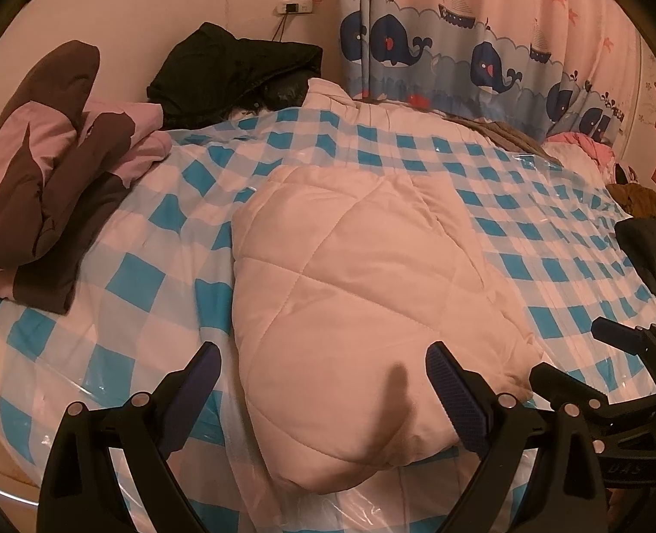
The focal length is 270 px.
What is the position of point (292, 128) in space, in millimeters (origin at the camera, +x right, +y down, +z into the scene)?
(-82, -324, 561)

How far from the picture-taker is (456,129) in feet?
2.244

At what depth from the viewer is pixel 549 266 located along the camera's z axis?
1.208 ft

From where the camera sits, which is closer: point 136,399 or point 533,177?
point 136,399

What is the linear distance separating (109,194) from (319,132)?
0.470m

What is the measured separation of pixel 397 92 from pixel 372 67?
0.522 ft

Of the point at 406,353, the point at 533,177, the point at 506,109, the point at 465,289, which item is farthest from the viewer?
the point at 506,109

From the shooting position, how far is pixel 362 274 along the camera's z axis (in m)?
0.182

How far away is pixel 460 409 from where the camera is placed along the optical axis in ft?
0.252

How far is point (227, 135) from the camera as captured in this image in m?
0.539

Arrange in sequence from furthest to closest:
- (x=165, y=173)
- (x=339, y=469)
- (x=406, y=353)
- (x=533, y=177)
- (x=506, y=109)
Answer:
(x=506, y=109), (x=533, y=177), (x=165, y=173), (x=406, y=353), (x=339, y=469)

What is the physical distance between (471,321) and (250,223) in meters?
0.231

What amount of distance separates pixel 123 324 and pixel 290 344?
175 millimetres

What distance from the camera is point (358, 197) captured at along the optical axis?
0.778 feet

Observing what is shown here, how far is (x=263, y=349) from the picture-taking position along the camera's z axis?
0.560ft

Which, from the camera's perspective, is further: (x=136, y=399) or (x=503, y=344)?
(x=503, y=344)

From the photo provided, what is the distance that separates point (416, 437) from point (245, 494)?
14.4cm

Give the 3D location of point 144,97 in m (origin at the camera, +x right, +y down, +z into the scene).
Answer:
(-0.460, -0.434, 0.449)

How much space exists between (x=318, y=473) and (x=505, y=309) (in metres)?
0.226

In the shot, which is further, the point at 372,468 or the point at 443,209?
the point at 443,209

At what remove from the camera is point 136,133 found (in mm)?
254

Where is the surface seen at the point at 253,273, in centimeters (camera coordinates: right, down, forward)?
(-6.3, 0.6, 22.1)

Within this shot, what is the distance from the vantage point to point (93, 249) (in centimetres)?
21.2
